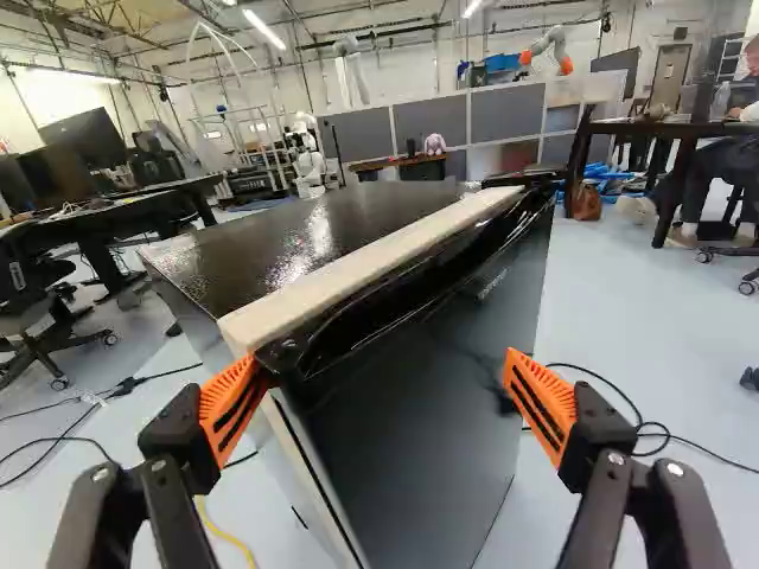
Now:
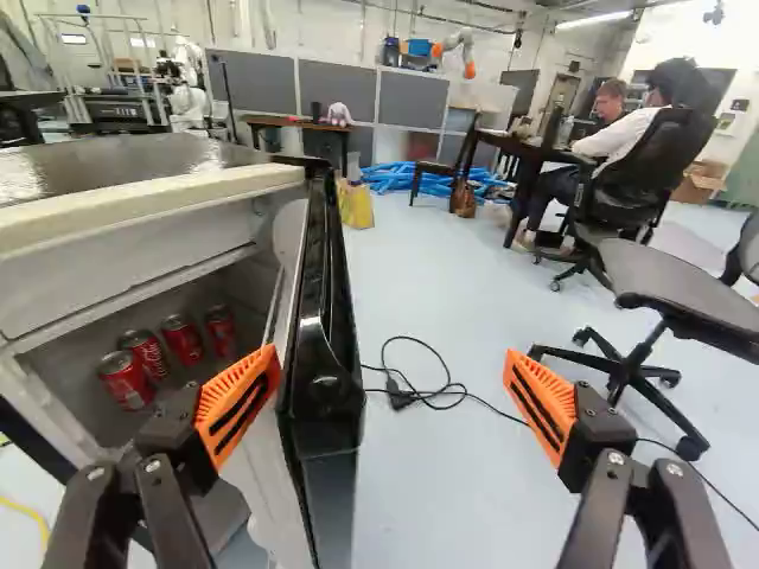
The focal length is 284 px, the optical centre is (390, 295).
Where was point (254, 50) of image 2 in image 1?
[354, 108]
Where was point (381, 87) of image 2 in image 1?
[471, 108]
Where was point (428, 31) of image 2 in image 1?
[502, 45]
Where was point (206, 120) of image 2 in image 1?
[322, 177]
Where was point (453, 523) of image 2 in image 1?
out of view
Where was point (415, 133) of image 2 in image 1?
[509, 144]
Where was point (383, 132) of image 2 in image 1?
[476, 151]
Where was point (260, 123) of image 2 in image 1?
[365, 170]
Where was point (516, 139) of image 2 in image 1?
[650, 121]
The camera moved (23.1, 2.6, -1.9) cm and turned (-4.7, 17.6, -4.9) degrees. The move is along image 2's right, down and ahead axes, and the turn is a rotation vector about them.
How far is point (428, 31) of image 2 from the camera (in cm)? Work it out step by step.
In image 1: (502, 45)
Lens distortion: small
Corrected for the turn = (502, 45) rotated by (4.7, -17.6, 4.9) degrees = (435, 31)
Parallax in x = 435 - 428 = 7 px, too small to triangulate
Depth ~ 605.9 cm
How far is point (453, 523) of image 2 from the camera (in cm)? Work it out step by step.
In image 1: out of view, so can't triangulate
Depth ~ 75.6 cm
